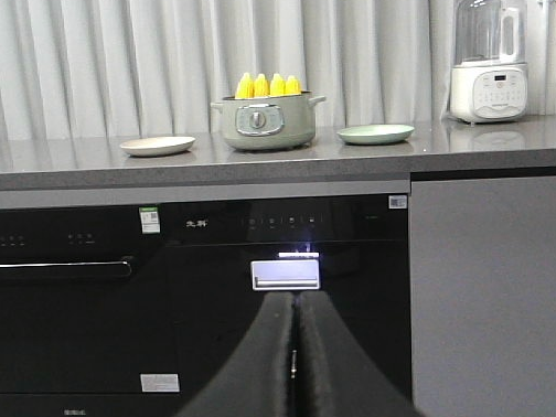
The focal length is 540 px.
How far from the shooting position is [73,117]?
203.3 cm

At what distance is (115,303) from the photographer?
142.2 centimetres

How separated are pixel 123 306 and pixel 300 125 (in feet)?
2.099

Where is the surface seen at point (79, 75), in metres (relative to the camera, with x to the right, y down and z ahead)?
(-0.672, -0.454, 1.902)

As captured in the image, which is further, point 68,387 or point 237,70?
point 237,70

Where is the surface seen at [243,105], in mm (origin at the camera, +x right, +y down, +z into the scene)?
(-83, -247, 1316)

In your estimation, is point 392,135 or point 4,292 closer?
point 392,135

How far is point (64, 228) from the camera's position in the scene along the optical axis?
1380mm

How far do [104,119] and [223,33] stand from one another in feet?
1.866

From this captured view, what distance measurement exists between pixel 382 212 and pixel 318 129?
563 millimetres

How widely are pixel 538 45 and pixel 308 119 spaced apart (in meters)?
0.821

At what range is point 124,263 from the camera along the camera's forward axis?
1.378 meters

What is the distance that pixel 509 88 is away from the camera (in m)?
1.514

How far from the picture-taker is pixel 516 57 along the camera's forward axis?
5.008 ft

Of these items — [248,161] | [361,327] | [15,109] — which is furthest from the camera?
[15,109]

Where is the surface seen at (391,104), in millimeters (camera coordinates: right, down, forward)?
(371, -342, 1788)

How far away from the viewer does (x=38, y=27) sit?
1.879m

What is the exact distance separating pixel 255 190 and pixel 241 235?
12.2 centimetres

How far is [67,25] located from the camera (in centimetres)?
186.2

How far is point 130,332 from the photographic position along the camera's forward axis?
1.441 m

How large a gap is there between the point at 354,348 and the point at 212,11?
1.791 metres

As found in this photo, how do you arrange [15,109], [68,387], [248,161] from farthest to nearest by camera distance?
[15,109], [68,387], [248,161]

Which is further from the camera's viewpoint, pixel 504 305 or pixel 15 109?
pixel 15 109
